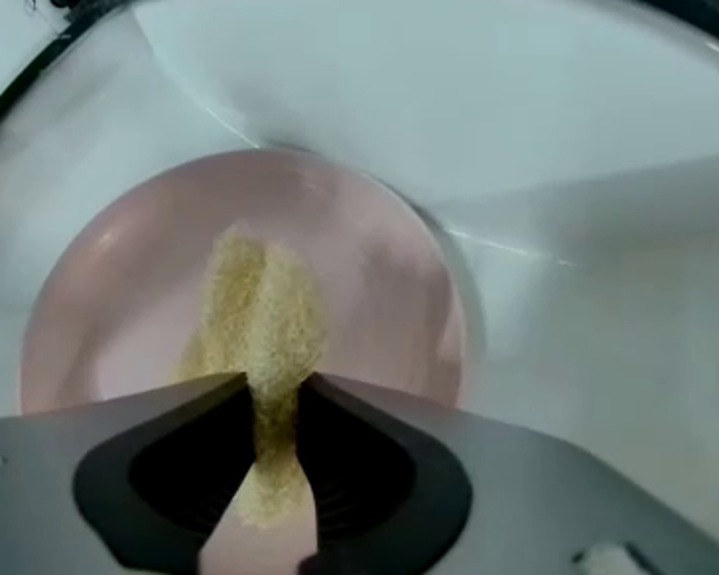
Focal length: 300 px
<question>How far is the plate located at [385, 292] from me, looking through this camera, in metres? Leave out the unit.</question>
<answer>0.170</answer>
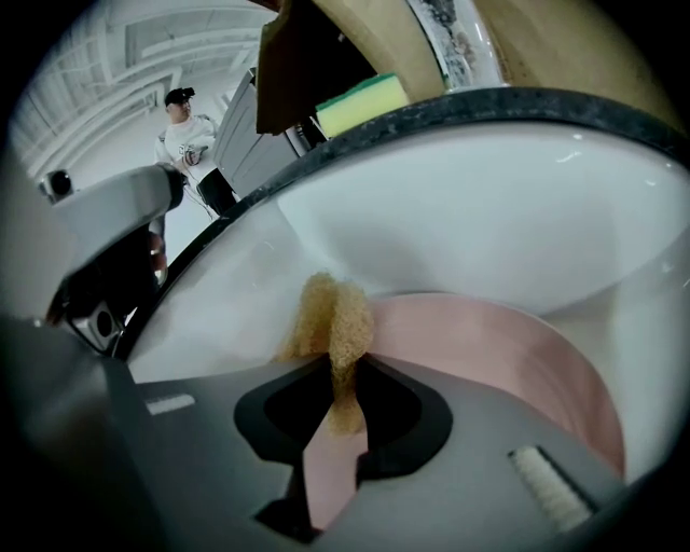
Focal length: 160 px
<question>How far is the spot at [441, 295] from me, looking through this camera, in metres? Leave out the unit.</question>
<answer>0.124</answer>
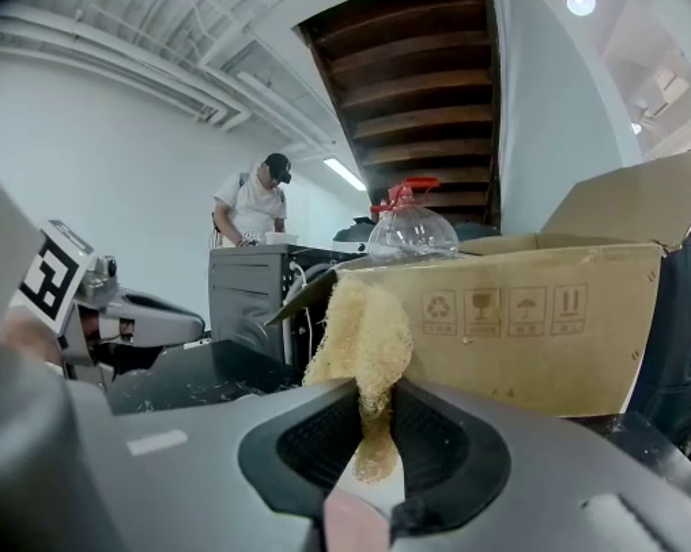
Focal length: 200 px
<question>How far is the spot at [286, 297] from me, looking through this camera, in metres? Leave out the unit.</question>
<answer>0.651</answer>
